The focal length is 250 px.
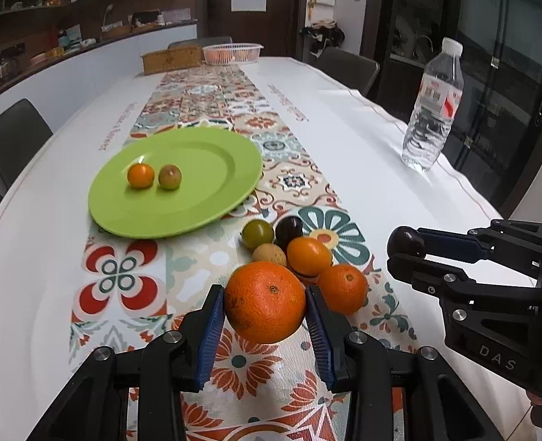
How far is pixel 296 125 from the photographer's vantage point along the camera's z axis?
40.8 cm

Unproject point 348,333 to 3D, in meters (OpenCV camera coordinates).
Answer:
(0.028, 0.040, 0.078)

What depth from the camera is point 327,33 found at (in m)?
1.583

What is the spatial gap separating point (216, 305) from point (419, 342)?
0.557 ft

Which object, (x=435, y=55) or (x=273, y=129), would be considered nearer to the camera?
(x=273, y=129)

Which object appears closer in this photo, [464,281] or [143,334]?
[464,281]

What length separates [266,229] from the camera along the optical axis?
0.675 ft

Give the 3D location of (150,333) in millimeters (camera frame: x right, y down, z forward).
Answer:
(-91, 85, 155)

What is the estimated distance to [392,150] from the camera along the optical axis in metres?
0.376

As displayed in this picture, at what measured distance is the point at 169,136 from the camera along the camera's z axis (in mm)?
331

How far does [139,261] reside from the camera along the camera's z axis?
20.0 cm

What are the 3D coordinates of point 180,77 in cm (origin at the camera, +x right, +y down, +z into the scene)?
(-30.9, -49.5, 70.1)

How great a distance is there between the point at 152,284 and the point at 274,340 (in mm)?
131

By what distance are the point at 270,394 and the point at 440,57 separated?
0.431 meters

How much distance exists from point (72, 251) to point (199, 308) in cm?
16.6

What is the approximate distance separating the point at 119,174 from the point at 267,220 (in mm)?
205

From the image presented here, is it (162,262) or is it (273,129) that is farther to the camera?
(273,129)

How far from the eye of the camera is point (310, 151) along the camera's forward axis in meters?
0.343

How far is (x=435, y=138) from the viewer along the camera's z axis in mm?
290

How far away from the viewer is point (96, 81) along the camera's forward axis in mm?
1333

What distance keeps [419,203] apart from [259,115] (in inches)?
12.50

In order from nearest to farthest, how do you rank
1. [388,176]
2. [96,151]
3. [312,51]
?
1. [388,176]
2. [96,151]
3. [312,51]

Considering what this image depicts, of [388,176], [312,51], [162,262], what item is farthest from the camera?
[312,51]
